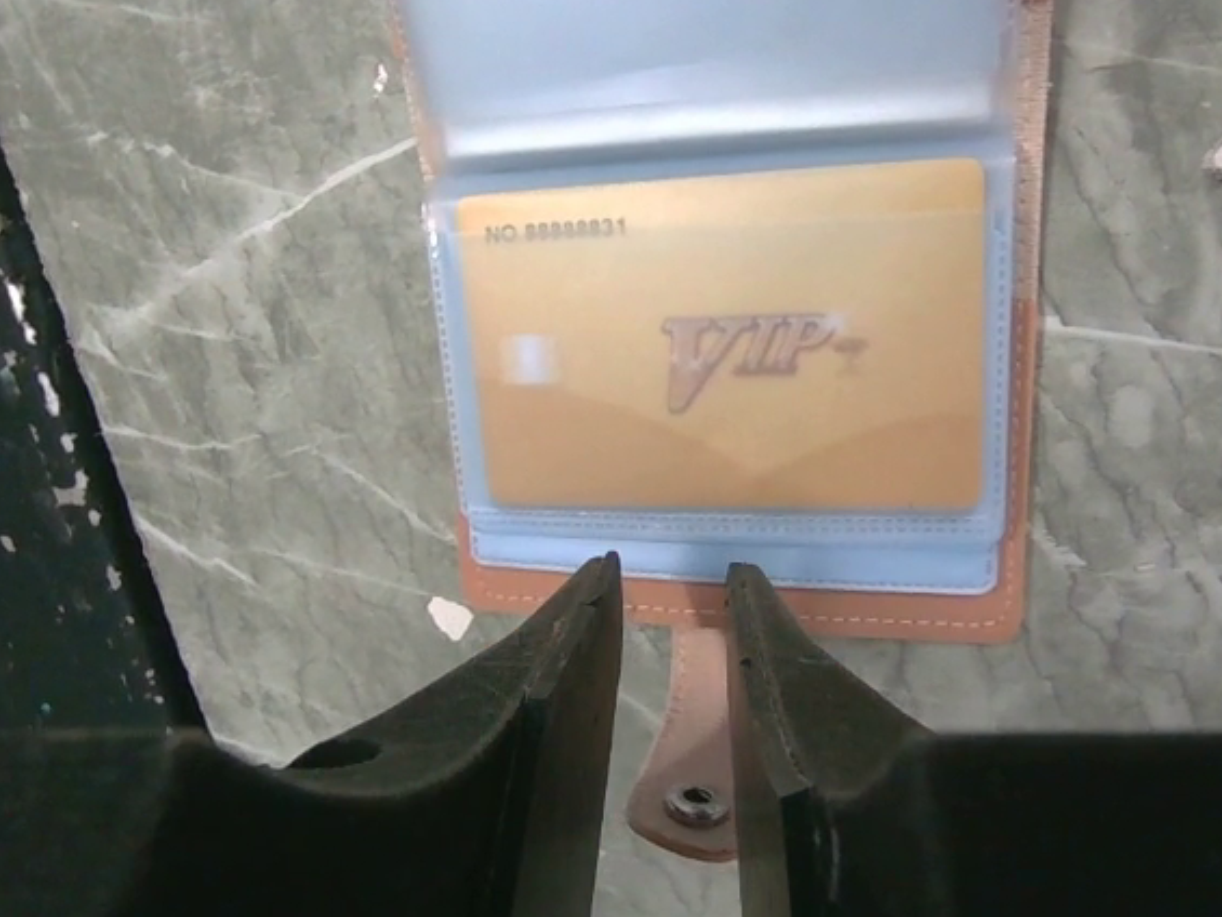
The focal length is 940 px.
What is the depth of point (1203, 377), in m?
0.146
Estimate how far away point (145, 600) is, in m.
0.214
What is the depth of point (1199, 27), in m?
0.135
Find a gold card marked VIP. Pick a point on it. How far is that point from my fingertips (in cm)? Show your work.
Where the fingertips would meet: pixel (668, 585), depth: about 14.9 cm
Gold card marked VIP: pixel (729, 321), depth: about 15.3 cm
Ahead = object depth - fingertip depth = 15.3 - 14.9 = 0.4 cm
Right of the fingertips: about 1.0 cm
Down from the fingertips: about -4.2 cm
Total distance = sqrt(ahead^2 + right^2 + down^2) = sqrt(0.4^2 + 1.0^2 + (-4.2)^2) = 4.3 cm
